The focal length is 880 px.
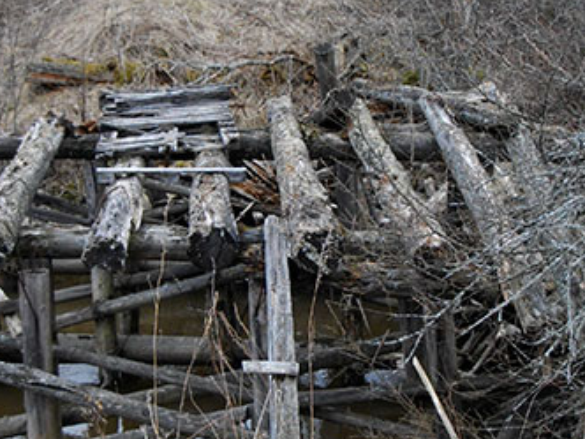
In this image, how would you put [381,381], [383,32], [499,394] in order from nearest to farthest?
[499,394] < [381,381] < [383,32]

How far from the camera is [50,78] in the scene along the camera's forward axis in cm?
1407

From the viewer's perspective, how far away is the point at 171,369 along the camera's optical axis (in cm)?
657

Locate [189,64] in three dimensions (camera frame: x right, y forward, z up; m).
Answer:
(-1.68, 14.26, 2.51)

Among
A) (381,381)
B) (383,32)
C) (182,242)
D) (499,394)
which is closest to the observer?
(182,242)

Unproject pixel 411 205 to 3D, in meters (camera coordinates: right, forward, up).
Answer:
(0.65, 4.81, 0.07)

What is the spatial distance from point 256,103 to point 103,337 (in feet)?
16.3

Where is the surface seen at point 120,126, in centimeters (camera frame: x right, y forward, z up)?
(-141, 719, 76)

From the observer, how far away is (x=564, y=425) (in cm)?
488

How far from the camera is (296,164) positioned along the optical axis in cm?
583

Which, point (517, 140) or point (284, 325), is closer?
point (284, 325)

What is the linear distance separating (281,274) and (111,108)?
12.6 feet

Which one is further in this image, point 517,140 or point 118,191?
point 517,140

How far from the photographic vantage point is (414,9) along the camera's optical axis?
1334cm

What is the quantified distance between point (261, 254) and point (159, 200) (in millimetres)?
4641

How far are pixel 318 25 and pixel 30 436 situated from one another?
11435mm

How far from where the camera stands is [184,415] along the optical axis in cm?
528

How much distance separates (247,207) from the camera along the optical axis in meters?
5.96

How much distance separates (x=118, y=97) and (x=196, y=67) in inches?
246

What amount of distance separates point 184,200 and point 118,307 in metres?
1.09

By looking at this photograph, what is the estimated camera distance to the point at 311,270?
4.62 metres

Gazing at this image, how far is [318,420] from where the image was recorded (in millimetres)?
6600

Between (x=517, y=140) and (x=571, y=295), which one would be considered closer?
(x=571, y=295)
